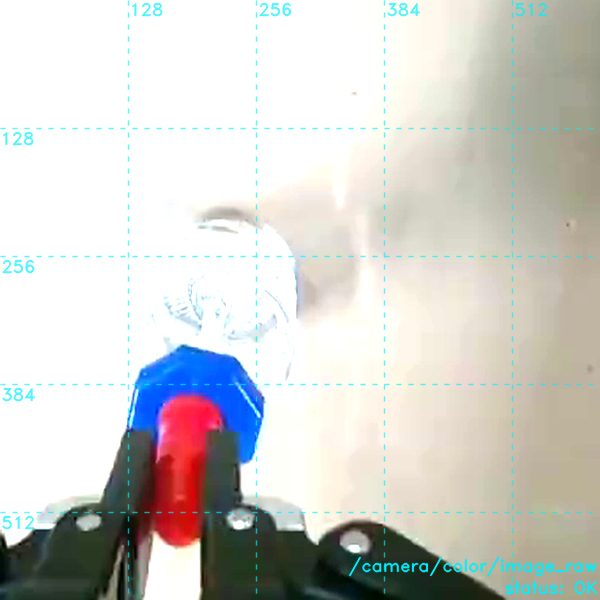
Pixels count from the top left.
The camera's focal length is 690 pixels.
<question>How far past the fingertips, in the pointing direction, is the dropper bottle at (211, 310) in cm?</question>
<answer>5.8 centimeters</answer>
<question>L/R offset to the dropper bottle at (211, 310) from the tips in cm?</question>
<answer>Right: 0.5 centimeters</answer>
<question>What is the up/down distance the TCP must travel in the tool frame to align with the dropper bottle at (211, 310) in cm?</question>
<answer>Up: 2.1 centimeters</answer>
